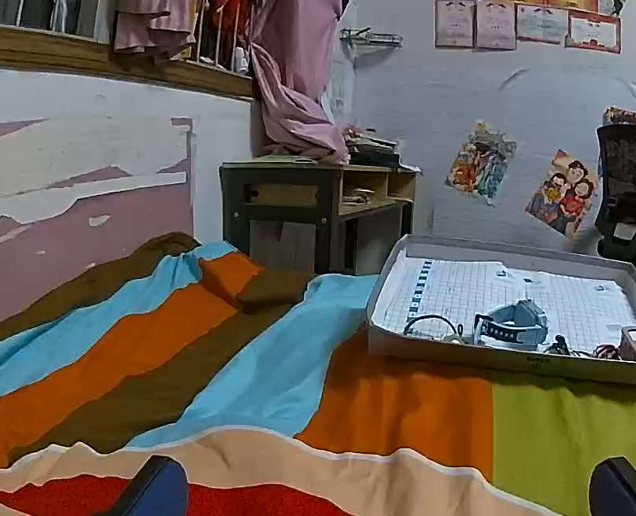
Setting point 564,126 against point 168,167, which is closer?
point 168,167

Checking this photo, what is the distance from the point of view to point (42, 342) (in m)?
0.73

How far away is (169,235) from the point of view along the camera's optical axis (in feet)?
4.04

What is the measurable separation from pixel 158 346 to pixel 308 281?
349mm

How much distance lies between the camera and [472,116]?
7.553 ft

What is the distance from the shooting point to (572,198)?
2164 mm

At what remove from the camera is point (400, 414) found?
44.2cm

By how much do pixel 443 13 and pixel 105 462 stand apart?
2.51 metres

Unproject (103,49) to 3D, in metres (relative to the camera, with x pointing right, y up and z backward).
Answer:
(-0.502, 0.487, -0.966)

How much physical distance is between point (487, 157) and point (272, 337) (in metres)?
1.97

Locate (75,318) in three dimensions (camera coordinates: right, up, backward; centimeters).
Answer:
(-45.9, -9.7, -82.7)

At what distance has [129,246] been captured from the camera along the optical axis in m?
1.14

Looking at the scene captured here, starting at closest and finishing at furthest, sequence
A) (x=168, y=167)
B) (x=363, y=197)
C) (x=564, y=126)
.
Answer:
(x=168, y=167) → (x=363, y=197) → (x=564, y=126)

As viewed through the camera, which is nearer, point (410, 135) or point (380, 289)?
point (380, 289)

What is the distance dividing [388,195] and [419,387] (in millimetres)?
1663

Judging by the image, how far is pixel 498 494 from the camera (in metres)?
0.33

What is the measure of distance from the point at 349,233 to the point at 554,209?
1076 mm

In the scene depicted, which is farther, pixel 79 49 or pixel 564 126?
pixel 564 126

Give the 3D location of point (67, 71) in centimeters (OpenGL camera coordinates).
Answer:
(-54.2, 40.7, -88.4)

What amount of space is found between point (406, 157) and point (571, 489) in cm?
227.5

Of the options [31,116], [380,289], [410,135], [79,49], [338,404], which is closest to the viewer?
[338,404]

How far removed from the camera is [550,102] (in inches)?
84.03

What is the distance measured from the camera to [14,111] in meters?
0.78
